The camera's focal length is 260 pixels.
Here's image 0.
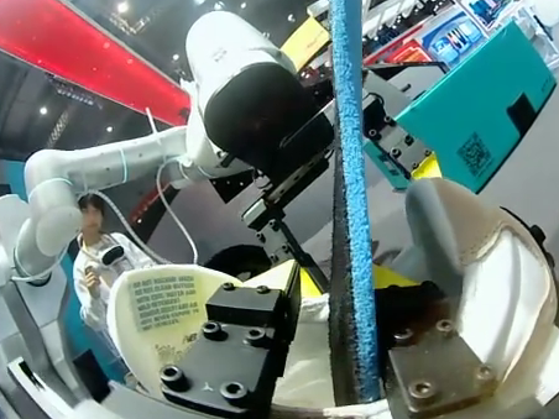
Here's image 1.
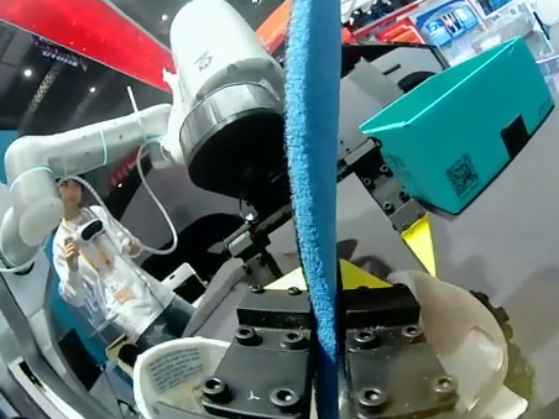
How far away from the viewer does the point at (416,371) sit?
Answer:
0.05 m
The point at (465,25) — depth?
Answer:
4.34 m
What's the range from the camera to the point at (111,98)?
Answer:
5.47 m
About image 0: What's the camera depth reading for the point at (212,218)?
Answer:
2.72 m
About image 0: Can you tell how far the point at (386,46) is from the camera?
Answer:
5.97 m
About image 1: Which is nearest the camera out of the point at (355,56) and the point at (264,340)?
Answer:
the point at (264,340)
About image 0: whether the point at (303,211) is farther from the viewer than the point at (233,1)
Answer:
no
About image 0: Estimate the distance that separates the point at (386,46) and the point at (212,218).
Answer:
6.80 m
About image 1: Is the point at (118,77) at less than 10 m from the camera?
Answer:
yes
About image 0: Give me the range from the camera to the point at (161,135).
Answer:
0.62 m
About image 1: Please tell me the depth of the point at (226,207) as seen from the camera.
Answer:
2.64 m
